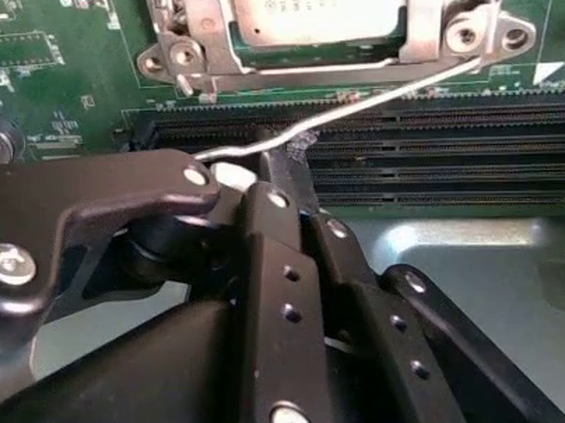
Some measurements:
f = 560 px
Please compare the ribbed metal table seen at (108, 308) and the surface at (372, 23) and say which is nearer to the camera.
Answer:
No ribbed metal table in view.
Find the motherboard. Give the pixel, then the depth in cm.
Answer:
(20, 45), 15.3 centimeters
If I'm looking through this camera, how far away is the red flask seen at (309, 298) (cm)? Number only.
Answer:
No red flask visible.
